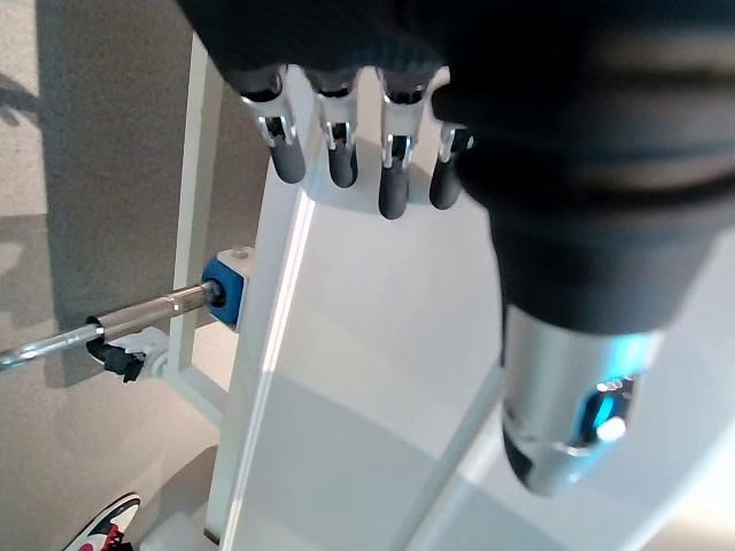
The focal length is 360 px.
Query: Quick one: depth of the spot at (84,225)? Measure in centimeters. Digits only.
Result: 47.6
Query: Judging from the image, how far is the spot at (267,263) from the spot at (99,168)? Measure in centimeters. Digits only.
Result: 37.8
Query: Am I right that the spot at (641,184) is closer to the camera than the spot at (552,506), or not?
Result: yep
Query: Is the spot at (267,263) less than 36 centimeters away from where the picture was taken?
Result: yep
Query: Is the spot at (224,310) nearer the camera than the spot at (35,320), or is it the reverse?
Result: spot at (224,310)
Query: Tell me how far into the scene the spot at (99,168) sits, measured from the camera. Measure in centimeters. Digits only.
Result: 46.2
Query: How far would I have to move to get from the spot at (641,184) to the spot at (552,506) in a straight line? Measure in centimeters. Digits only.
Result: 15.4
